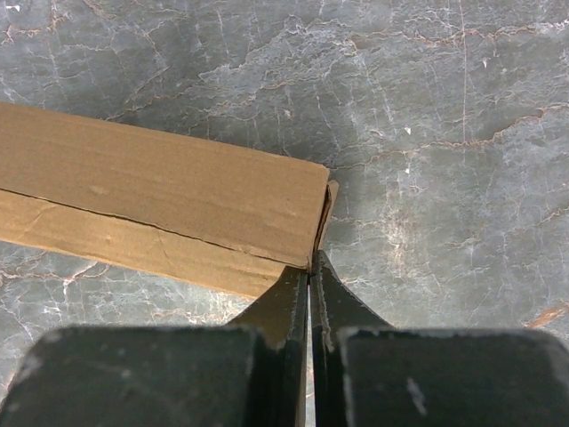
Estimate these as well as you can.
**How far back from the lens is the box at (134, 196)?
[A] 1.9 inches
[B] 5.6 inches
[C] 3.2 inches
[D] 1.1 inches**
B

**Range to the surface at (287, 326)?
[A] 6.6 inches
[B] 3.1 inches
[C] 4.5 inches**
B

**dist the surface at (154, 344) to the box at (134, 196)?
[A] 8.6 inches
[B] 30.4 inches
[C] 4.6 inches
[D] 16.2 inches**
C

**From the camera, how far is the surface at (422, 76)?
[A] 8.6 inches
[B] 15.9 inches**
A

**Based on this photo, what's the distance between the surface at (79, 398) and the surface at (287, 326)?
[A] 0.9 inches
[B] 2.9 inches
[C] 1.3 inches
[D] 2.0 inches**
D

